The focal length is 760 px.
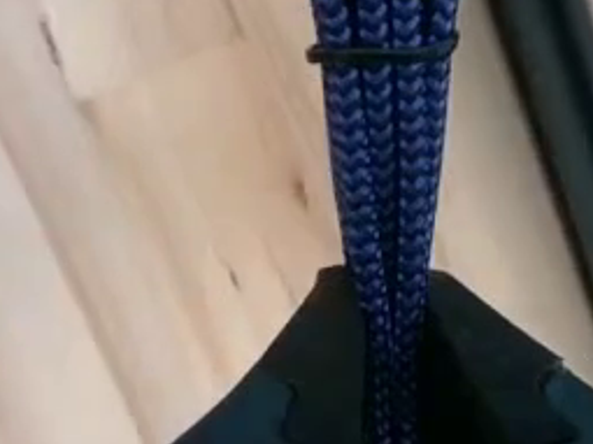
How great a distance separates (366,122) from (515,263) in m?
0.150

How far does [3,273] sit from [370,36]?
0.509 ft

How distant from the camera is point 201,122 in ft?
0.675

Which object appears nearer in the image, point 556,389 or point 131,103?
point 556,389

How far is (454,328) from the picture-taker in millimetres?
84

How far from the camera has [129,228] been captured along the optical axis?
8.26 inches

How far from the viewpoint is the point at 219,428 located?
0.214ft

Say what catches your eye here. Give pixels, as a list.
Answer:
- purple cable [380,49]

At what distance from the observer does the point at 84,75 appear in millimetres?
199

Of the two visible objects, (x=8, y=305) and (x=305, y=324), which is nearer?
(x=305, y=324)

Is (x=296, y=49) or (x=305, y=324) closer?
(x=305, y=324)

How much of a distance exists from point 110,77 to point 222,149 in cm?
3.5

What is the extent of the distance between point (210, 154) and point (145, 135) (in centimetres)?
1.8

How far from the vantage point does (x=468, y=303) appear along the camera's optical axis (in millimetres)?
93

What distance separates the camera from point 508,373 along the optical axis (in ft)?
0.242

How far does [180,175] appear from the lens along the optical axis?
20.8 centimetres

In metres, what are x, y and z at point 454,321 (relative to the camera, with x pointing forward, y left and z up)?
(0.086, -0.018, -0.011)

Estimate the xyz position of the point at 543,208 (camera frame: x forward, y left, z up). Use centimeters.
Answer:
(22.2, -7.3, 0.4)
